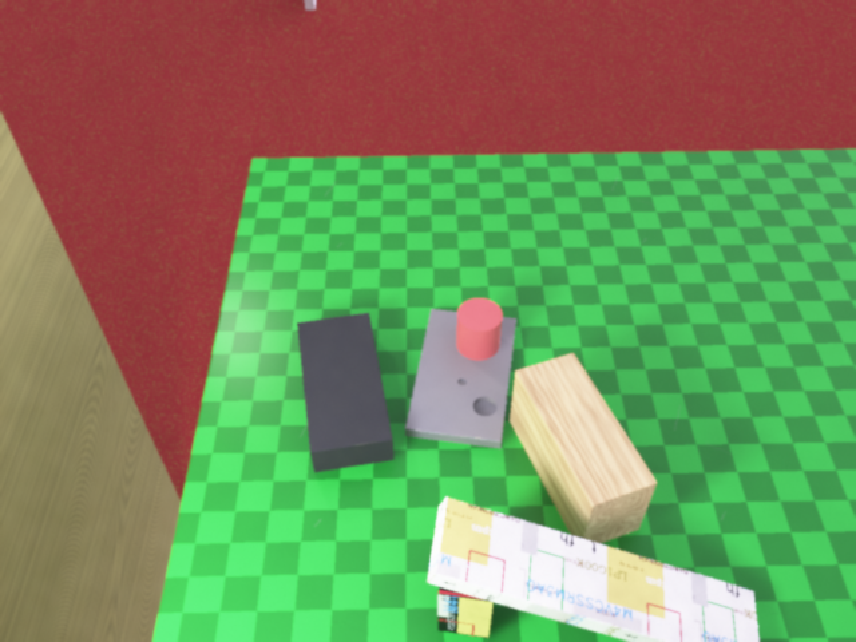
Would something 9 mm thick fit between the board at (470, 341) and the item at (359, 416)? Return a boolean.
true
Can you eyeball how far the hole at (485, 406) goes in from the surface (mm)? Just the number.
6
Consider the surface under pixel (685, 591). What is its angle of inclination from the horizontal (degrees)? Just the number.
19
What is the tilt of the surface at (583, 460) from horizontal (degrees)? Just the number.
0
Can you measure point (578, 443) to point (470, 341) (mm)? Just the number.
155
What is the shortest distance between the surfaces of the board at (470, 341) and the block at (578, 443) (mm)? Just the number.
5
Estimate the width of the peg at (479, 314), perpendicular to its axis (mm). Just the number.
40
